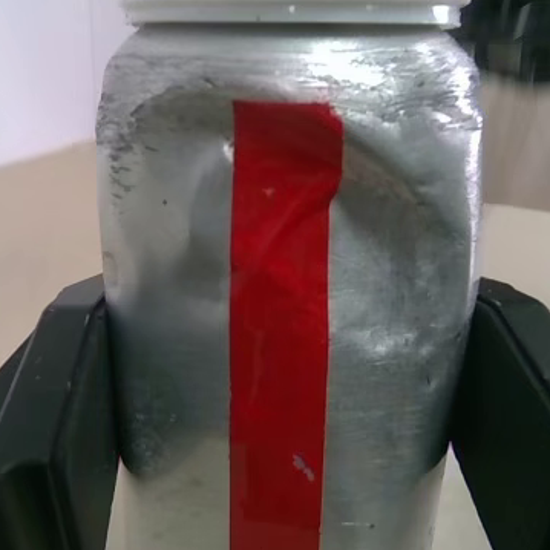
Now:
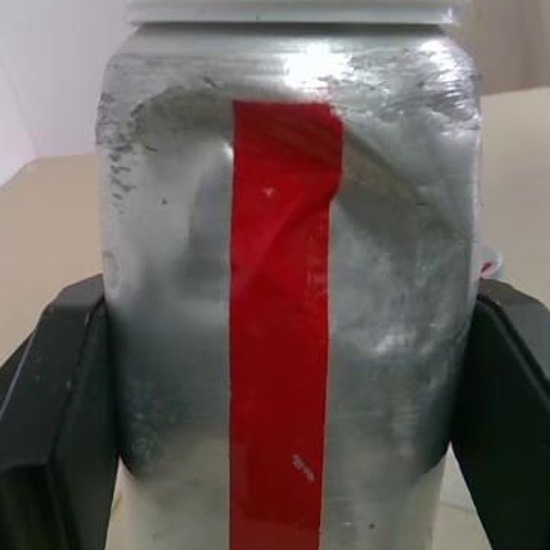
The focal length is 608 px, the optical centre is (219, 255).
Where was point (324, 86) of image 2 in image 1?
moved
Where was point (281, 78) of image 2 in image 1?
moved
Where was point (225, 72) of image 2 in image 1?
moved
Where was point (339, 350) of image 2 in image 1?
moved
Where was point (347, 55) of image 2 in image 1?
moved
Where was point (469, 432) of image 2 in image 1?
on the gripper
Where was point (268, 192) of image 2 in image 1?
moved
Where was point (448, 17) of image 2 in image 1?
on the gripper
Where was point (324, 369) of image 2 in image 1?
on the gripper
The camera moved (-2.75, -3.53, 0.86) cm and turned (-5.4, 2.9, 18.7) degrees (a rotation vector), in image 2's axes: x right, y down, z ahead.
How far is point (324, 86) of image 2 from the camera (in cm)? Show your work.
Match in image 1: it moved, so can't triangulate
Depth by eye ≈ 6.2 cm
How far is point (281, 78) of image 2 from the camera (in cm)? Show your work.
Match in image 1: it moved, so can't triangulate
Depth by eye ≈ 6.2 cm
